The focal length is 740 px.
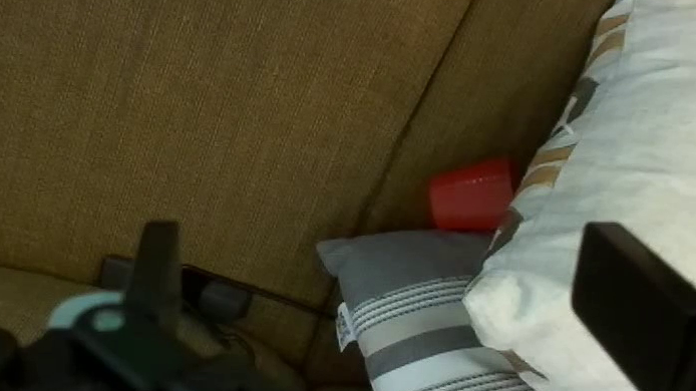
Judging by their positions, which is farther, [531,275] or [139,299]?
[531,275]

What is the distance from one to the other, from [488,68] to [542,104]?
67 millimetres

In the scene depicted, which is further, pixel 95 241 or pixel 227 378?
pixel 95 241

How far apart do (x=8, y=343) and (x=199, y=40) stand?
26.71 inches

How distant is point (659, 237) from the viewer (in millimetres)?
564

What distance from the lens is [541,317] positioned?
1.802 ft

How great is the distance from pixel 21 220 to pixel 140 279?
781mm

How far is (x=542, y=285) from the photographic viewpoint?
0.551 m

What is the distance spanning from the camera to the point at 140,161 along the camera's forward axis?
79.8 centimetres

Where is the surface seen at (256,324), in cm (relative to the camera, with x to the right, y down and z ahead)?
(-11.2, 15.5, 88.4)

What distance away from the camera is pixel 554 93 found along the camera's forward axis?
2.614ft

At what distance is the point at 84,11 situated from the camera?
73.4cm

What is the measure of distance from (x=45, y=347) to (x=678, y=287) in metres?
0.108

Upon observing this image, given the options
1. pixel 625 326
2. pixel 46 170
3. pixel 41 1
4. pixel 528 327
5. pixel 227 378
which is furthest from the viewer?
pixel 46 170

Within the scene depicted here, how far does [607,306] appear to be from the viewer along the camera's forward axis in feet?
0.519

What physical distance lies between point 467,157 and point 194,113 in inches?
11.76

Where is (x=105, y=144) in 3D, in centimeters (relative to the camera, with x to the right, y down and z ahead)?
(-27.0, -5.6, 79.1)

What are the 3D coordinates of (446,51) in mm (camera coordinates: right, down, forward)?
(100, -150, 787)

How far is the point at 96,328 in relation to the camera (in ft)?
0.357

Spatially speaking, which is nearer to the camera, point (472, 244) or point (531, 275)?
point (531, 275)

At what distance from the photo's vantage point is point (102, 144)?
0.791 m

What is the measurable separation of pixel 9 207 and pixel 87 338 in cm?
79.9

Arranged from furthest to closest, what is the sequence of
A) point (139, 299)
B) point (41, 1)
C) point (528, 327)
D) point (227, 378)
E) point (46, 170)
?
point (46, 170) > point (41, 1) > point (528, 327) > point (139, 299) > point (227, 378)
